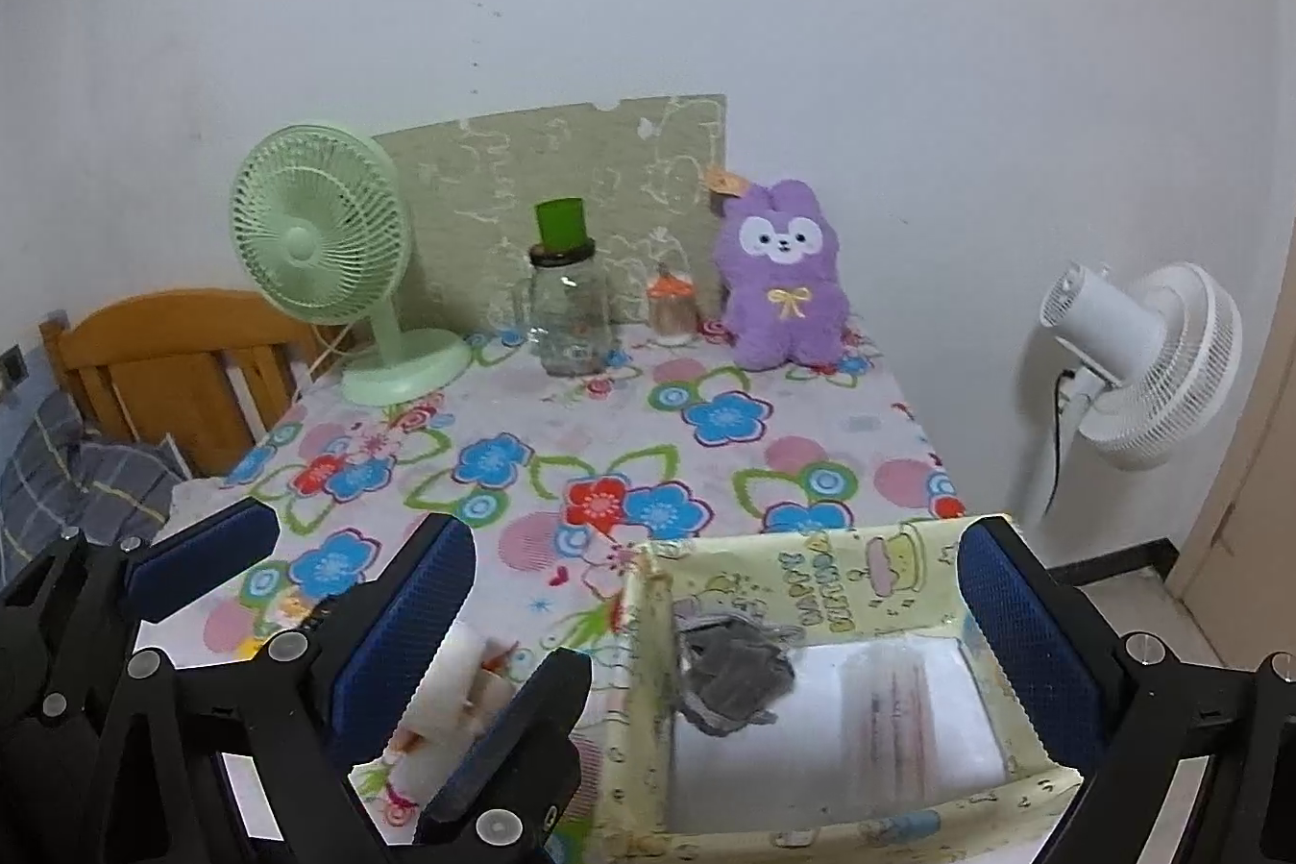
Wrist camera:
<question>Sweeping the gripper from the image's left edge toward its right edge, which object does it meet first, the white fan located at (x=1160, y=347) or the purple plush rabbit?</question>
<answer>the purple plush rabbit</answer>
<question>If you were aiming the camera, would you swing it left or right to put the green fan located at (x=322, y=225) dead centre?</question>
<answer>left</answer>
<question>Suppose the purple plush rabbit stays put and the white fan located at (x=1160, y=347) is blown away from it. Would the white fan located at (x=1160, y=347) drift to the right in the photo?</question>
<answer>yes</answer>
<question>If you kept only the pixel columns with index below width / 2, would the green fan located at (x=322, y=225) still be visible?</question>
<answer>yes</answer>
